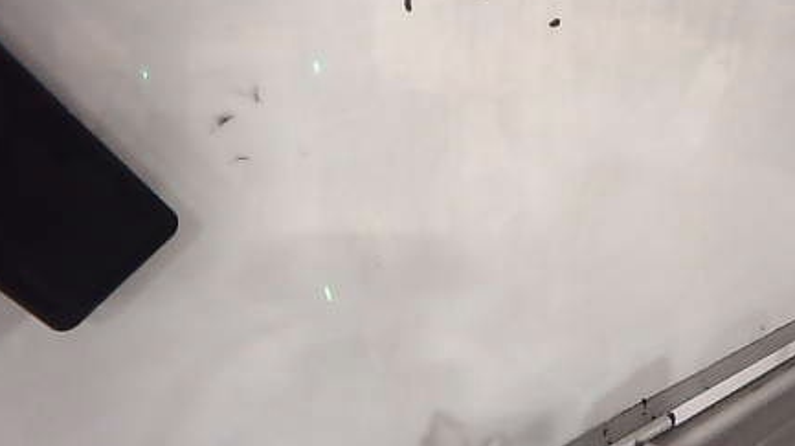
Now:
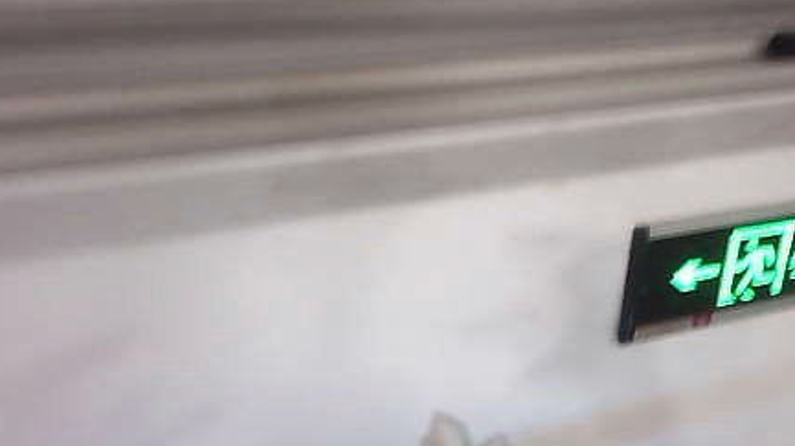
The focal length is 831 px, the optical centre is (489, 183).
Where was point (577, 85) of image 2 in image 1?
out of view
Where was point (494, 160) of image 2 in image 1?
out of view
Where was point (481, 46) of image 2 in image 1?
out of view
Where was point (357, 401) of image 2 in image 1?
out of view
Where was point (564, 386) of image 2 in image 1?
out of view
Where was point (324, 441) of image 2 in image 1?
out of view
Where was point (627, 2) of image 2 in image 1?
out of view
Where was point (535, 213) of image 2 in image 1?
out of view
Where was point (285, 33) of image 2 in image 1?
out of view
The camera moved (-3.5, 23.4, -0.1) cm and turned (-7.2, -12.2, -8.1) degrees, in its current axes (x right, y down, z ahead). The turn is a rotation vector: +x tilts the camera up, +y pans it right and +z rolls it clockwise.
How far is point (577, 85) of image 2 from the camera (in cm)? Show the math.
In image 1: out of view, so can't triangulate
Estimated depth ~ 41.4 cm
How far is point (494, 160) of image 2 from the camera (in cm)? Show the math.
In image 1: out of view, so can't triangulate
Estimated depth ~ 49.1 cm
